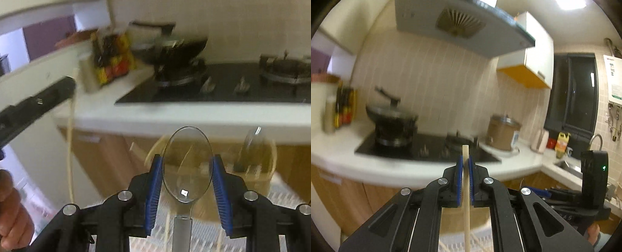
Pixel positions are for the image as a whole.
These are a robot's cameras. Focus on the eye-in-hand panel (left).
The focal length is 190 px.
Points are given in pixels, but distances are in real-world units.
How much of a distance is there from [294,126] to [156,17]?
858 millimetres

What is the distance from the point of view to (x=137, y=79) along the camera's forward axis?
83.0 cm

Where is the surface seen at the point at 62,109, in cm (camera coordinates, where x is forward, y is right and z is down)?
(73.6, -40.6, -6.4)

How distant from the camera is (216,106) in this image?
42.4cm

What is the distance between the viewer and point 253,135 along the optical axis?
0.34 m

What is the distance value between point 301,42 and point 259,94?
515mm

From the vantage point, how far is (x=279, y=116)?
318 mm

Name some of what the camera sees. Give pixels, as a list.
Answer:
- spoon [188, 170]

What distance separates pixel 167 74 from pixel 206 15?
1.285 feet

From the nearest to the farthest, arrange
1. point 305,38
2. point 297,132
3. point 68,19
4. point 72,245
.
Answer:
point 72,245
point 297,132
point 305,38
point 68,19

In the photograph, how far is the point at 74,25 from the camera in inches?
44.79

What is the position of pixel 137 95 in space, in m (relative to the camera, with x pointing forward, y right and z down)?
(0.624, -0.064, -0.103)

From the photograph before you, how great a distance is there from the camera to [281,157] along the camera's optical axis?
13.80 inches

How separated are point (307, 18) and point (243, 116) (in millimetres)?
669

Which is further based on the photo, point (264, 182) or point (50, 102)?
point (264, 182)

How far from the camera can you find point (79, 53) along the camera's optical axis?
32.47 inches

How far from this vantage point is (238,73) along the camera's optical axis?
582mm

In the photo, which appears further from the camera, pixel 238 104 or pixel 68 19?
pixel 68 19
